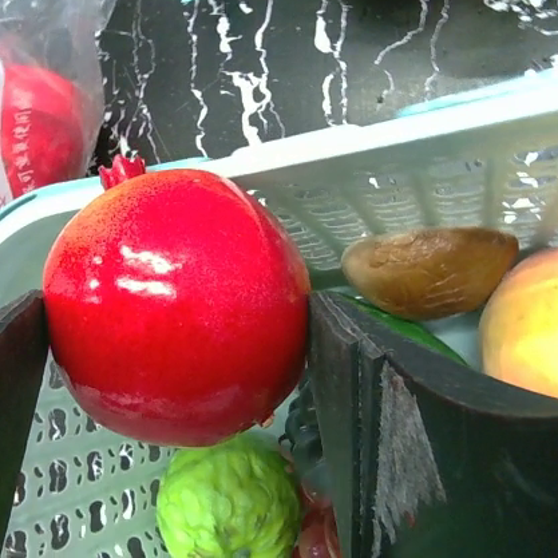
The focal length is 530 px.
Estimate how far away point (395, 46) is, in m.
0.32
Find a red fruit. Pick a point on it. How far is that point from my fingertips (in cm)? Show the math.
Where the fingertips would meet: pixel (181, 301), depth ≈ 14.9 cm
Red fruit: pixel (177, 284), depth ≈ 12.1 cm
Ahead = object depth − fingertip depth = 12.1 − 14.9 = -2.8 cm
Right of the fingertips ≈ 0.1 cm
Down from the fingertips ≈ -0.7 cm
Total distance = √(ahead² + right² + down²) = √((-2.8)² + 0.1² + (-0.7)²) = 2.9 cm
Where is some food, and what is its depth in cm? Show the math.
Location: (430, 273)
Opposite edges: (354, 285), (512, 261)
Span in pixels = √((512 − 354)² + (285 − 261)²) = 160 px
True span ≈ 6.8 cm
Depth = focal length × true span ÷ span in pixels = 530 × 6.8 ÷ 160 = 22.5 cm
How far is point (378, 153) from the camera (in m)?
0.15
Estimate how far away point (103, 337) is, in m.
0.12
